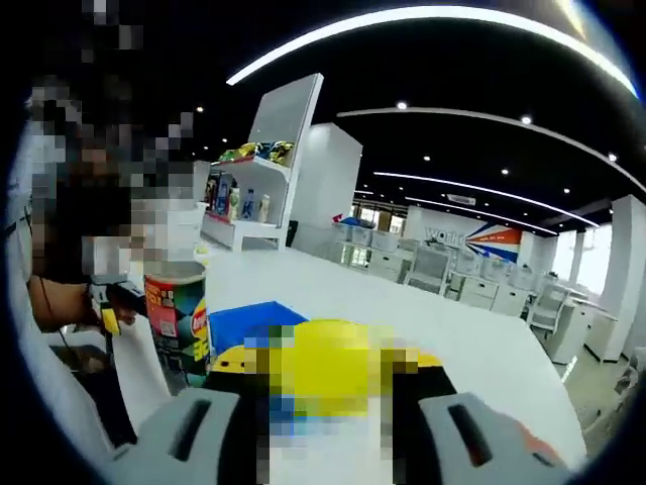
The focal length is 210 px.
Q: Tell me the distance between the camera and pixel [410, 337].
A: It's 52.1cm away.
Q: Tell me the distance between the camera and the can near [176, 308].
A: It's 14.0cm away.
Q: Tell me the distance between the camera and the blue box near [246, 315].
A: It's 38.2cm away.
